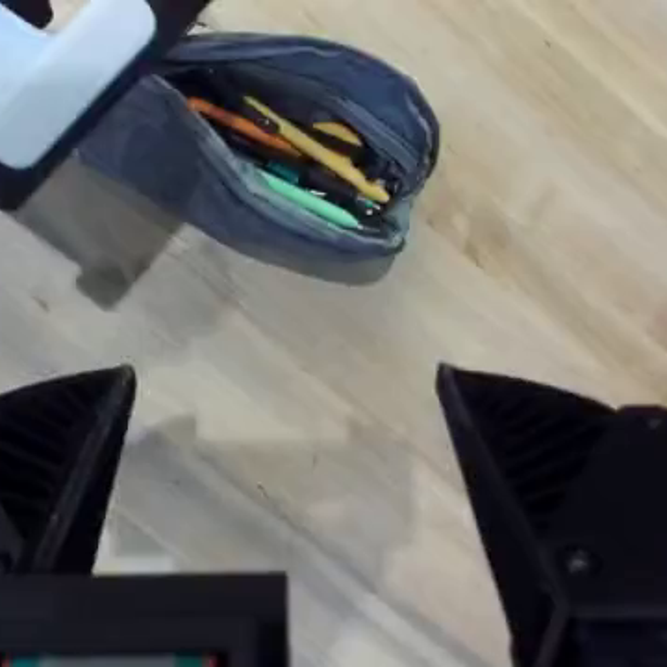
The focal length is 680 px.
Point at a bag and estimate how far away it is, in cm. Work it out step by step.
Pixel: (154, 147)
Edges: (223, 242), (304, 37)
Span in the image = √((304 - 223)² + (242 - 37)²) = 220 px
True span ≈ 13.7 cm
Depth = focal length · true span / span in the image = 680 · 13.7 / 220 = 42.3 cm
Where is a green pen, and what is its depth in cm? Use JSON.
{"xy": [312, 202], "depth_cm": 41.9}
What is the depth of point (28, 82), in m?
0.247
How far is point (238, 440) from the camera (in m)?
0.443
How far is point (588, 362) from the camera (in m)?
0.493
